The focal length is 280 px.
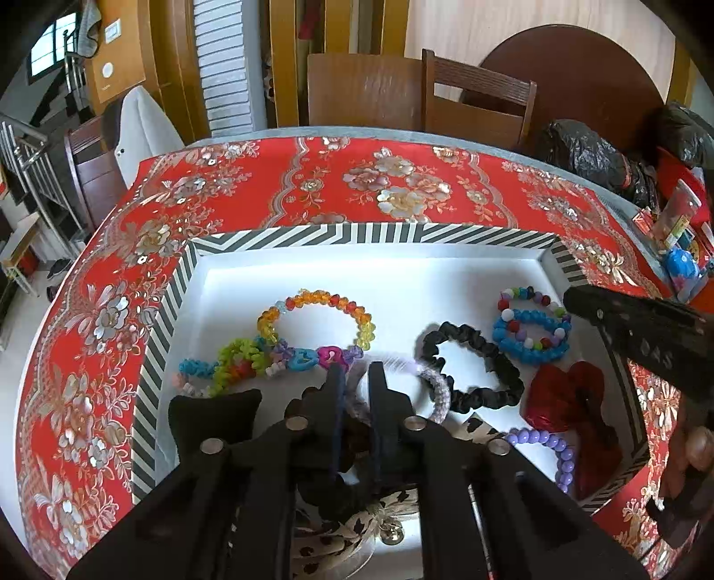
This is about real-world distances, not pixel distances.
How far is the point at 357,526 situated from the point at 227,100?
3.663ft

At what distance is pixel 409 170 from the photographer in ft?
1.07

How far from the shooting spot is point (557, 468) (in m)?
0.12

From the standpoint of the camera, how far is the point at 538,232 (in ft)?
0.68

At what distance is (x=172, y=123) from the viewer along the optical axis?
0.66 m

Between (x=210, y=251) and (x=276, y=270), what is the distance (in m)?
0.06

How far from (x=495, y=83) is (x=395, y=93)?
31.7 cm

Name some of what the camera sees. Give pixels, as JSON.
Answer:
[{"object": "lilac band", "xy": [440, 393]}]

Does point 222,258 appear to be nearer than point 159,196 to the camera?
Yes

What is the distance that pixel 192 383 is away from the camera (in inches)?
5.74

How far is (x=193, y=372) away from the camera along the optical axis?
0.486ft

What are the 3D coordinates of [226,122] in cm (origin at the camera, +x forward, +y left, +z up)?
(77.9, 48.5, 65.6)

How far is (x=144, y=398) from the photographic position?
4.49 inches

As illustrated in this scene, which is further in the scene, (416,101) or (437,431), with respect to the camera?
(416,101)

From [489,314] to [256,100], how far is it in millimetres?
1067

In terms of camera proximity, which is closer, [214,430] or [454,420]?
[214,430]

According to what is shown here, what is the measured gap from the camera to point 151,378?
12.4cm

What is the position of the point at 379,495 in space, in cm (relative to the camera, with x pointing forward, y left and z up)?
(10.8, -1.0, -9.4)
